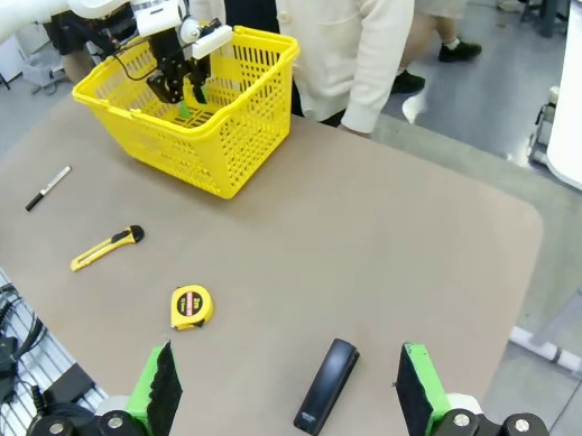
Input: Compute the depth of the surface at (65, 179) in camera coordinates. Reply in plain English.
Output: From the viewpoint of this photo, the surface at (65, 179) is 78.0 cm away.
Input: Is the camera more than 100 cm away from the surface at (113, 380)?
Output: No
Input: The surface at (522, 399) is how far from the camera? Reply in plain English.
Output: The range from the camera to the surface at (522, 399) is 116.6 cm.
